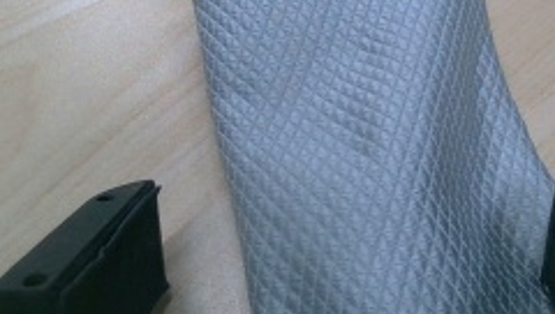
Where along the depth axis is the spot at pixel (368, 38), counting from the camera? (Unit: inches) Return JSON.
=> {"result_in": 4.8}
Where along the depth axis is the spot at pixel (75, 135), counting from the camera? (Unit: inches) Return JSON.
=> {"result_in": 4.9}
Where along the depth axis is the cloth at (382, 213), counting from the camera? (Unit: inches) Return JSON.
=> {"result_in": 3.6}
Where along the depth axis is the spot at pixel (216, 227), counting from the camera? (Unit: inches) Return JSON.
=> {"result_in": 4.4}
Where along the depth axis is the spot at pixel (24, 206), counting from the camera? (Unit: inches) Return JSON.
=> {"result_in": 4.5}
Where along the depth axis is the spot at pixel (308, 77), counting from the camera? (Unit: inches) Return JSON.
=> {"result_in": 4.7}
